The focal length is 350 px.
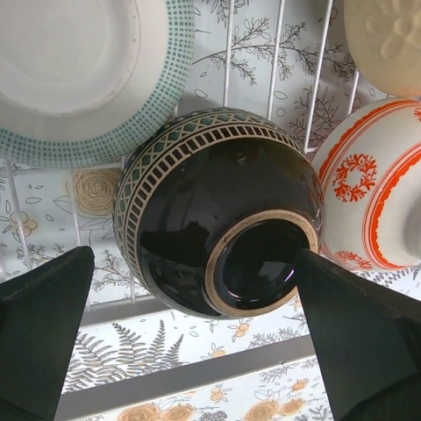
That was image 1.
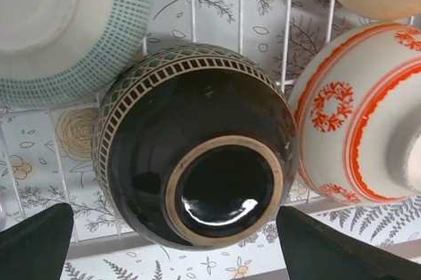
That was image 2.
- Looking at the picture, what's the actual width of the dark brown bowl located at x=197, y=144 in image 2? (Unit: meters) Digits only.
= 0.093
